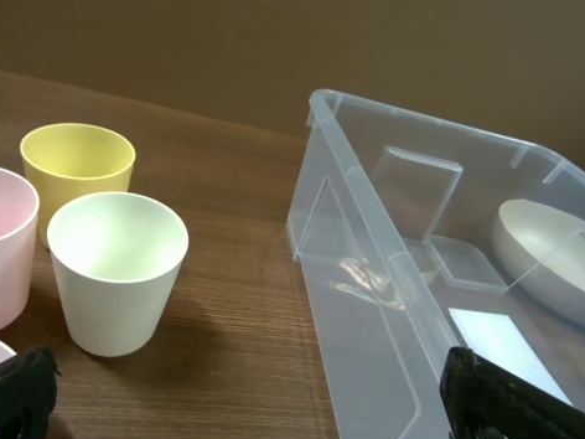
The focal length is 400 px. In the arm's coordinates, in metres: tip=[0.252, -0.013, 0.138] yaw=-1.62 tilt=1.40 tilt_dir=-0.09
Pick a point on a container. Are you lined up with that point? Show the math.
Container: pixel (436, 273)
Where the gripper would land if lowered vertically: below the image
Gap right in the image ≈ 0.241 m
Gap up in the image ≈ 0.253 m
Image right, in the arm's axes = (cos(yaw), sin(yaw)) = (cos(-1.62), sin(-1.62)) = (-0.049, -0.999)
Image up, in the arm's axes = (-sin(yaw), cos(yaw)) = (0.999, -0.049)
Move = gap right × image right + gap up × image up = 0.241 × (-0.049, -0.999) + 0.253 × (0.999, -0.049) = (0.241, -0.253) m
New position = tip + move = (0.252, -0.013) + (0.241, -0.253) = (0.493, -0.266) m
Distance to move = √(0.241² + (-0.253)²) = 0.349 m
Lined up (within 0.02 m)? 0.349 ≥ 0.02, so no
